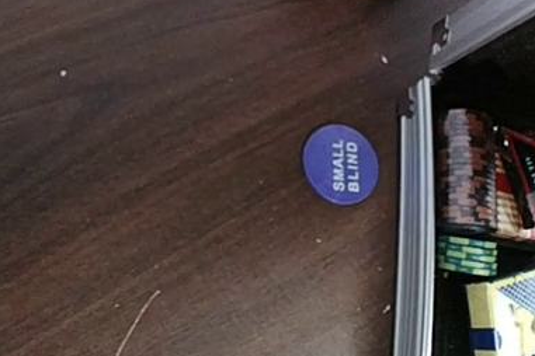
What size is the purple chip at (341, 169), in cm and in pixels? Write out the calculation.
Physical span ≈ 4.6 cm
Edges: (341, 125), (341, 203)
Span in pixels = 203 - 125 = 78 px
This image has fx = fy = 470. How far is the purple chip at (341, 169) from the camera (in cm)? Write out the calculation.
Distance = focal length · physical span / span in pixels = 470 · 4.6 / 78 = 27.7 cm
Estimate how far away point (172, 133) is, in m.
0.242
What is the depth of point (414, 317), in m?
0.229
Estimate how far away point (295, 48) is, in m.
0.284
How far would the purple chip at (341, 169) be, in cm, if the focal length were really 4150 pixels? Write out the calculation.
Distance = focal length · physical span / span in pixels = 4150 · 4.6 / 78 = 244.7 cm
